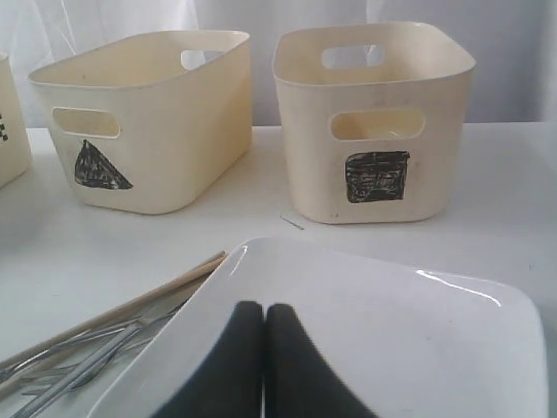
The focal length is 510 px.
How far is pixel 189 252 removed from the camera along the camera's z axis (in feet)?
1.504

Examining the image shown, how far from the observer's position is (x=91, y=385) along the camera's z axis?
1.087 ft

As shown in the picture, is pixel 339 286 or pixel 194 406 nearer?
pixel 194 406

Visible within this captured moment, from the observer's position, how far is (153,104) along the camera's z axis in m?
0.443

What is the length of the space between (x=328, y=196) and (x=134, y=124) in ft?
0.611

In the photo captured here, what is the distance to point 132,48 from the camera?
62.2cm

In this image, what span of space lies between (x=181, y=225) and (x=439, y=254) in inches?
9.57

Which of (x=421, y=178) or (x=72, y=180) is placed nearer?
(x=421, y=178)

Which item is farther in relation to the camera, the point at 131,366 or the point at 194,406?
the point at 131,366

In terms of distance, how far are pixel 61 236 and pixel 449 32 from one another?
509 millimetres

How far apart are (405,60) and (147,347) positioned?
1.371 ft

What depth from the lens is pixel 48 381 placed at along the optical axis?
0.335 meters

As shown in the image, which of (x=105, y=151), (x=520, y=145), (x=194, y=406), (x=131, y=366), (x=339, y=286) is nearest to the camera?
(x=194, y=406)

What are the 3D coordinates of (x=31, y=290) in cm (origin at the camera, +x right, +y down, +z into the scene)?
(-20.9, 6.9, 42.7)

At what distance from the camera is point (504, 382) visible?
30.4cm

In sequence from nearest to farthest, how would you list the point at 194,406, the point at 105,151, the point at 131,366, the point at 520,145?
the point at 194,406
the point at 131,366
the point at 105,151
the point at 520,145

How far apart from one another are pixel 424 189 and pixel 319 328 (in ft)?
0.537

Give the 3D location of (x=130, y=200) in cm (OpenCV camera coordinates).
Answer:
(-15.3, -0.8, 51.7)

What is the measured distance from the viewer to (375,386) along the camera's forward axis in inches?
12.19

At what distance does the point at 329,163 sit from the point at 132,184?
201 millimetres

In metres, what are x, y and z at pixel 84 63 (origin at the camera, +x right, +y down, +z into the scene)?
(-0.214, -0.161, 0.554)

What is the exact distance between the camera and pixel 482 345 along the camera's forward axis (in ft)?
1.080

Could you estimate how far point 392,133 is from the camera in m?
0.547
